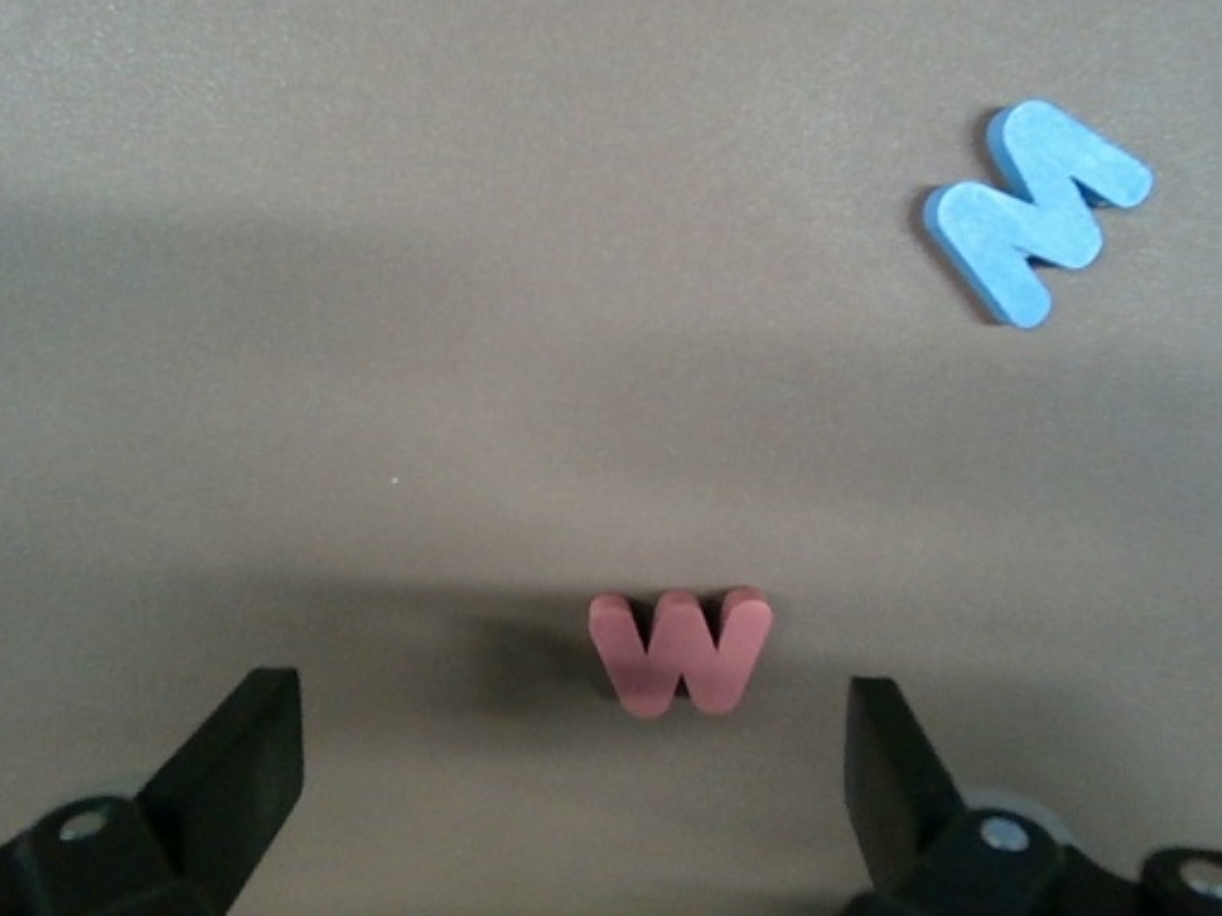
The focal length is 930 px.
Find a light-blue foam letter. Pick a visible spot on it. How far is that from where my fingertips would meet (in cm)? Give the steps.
Where the fingertips would meet: pixel (575, 722), depth: about 16.4 cm
Light-blue foam letter: pixel (1065, 171), depth: about 17.4 cm
Ahead = object depth - fingertip depth = 17.4 - 16.4 = 1.0 cm
Right of the fingertips: about 9.2 cm
Down from the fingertips: about -10.0 cm
Distance = sqrt(ahead^2 + right^2 + down^2) = sqrt(1.0^2 + 9.2^2 + (-10.0)^2) = 13.6 cm
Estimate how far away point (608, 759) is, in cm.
19.4
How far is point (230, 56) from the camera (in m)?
0.166
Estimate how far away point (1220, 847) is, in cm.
20.9
